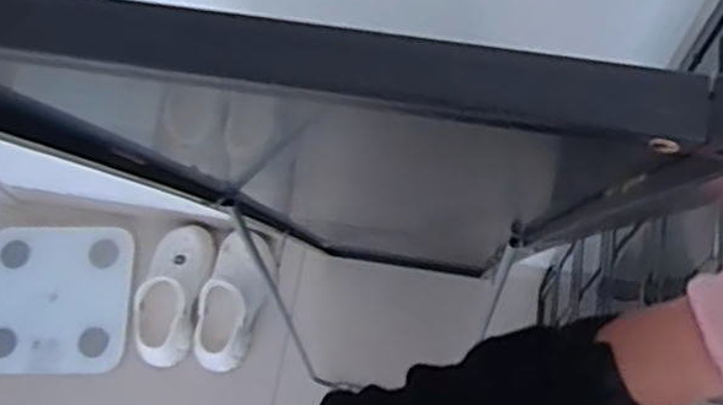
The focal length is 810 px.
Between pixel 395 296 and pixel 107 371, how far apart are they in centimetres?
53.7

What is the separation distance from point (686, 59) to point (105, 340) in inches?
44.13

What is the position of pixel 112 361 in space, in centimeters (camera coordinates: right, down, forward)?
(-44.1, 28.3, 146.5)

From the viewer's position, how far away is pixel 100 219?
1550mm

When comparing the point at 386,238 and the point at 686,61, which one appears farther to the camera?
the point at 386,238

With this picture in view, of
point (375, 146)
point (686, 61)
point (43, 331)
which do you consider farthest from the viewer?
point (43, 331)

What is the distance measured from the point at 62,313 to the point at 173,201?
282mm

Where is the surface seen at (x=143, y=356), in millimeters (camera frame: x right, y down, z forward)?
(-383, 272, 1450)

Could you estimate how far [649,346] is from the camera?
13.97 inches

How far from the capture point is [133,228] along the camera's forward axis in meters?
1.543

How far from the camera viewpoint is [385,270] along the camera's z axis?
5.073 ft

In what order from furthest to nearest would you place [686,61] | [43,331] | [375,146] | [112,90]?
[43,331] > [375,146] > [686,61] > [112,90]

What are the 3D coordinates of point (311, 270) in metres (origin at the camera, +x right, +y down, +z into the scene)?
(-0.092, 0.128, 1.519)

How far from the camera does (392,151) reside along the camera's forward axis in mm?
1191

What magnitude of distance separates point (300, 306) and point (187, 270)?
22.1 centimetres

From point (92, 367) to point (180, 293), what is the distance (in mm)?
214

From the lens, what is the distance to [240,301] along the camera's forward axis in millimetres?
1450

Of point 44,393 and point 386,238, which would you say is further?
point 44,393

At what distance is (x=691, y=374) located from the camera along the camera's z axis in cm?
34.0

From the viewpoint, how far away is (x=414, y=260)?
1257mm

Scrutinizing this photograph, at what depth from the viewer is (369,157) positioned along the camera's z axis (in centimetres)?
119.6

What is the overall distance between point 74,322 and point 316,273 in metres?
0.434

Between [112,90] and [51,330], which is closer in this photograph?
[112,90]
